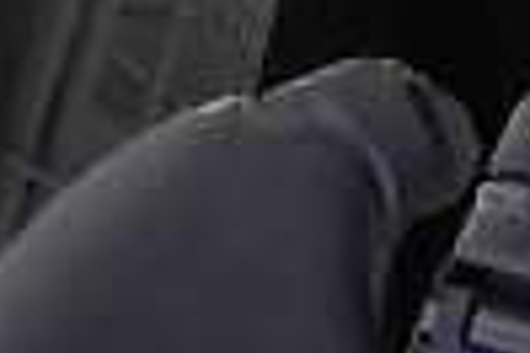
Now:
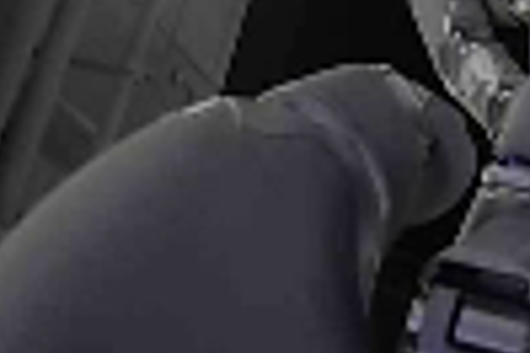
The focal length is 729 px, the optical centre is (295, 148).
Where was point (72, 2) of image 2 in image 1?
out of view
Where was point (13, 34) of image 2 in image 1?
out of view
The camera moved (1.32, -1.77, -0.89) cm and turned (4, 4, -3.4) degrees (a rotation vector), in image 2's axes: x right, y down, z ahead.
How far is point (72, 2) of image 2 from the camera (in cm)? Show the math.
In image 1: out of view, so can't triangulate
Estimated depth ≈ 298.6 cm
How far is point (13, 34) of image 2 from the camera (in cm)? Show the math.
In image 1: out of view, so can't triangulate
Estimated depth ≈ 280.9 cm
